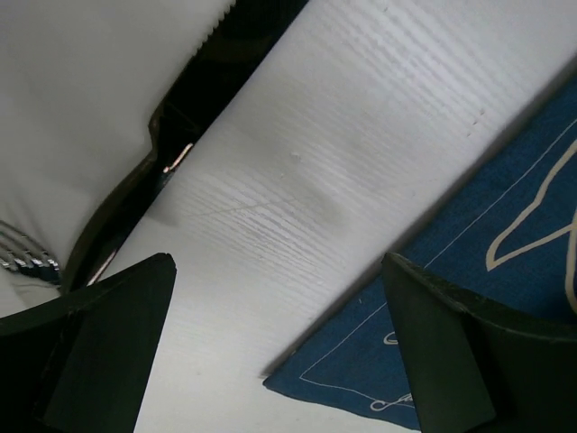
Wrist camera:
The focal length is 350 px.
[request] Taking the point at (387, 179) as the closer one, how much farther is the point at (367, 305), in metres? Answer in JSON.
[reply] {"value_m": 0.040}
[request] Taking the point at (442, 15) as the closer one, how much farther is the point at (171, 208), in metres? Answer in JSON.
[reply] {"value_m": 0.029}
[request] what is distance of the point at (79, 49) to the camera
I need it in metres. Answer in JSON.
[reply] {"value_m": 0.120}
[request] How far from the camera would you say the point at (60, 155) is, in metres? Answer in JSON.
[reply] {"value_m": 0.139}
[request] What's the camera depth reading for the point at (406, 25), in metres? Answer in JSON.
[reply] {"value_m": 0.129}
